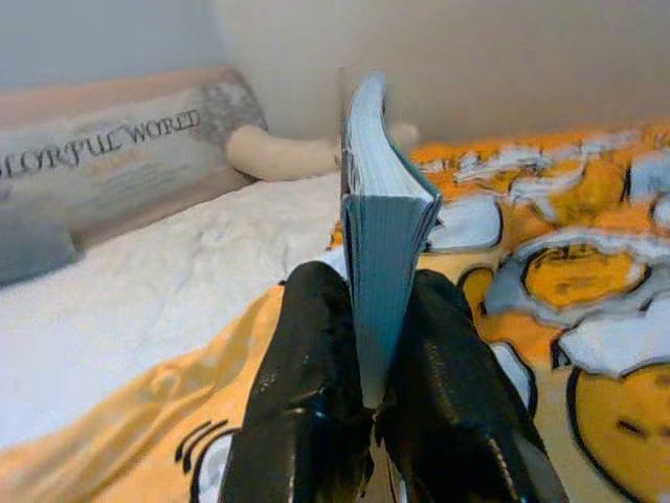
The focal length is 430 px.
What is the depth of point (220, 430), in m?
0.294
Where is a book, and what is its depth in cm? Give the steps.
Position in the image: (392, 204)
Edges: (344, 239), (426, 239)
Apparent size = 426 - 344 = 82 px
Real size ≈ 1.3 cm
Distance = focal length * real size / apparent size = 430 * 1.3 / 82 = 6.8 cm
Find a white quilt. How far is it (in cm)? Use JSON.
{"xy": [154, 292], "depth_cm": 73.4}
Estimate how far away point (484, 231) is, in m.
0.419
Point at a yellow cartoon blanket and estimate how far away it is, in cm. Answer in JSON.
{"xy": [552, 233], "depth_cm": 50.9}
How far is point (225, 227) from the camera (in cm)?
106.0
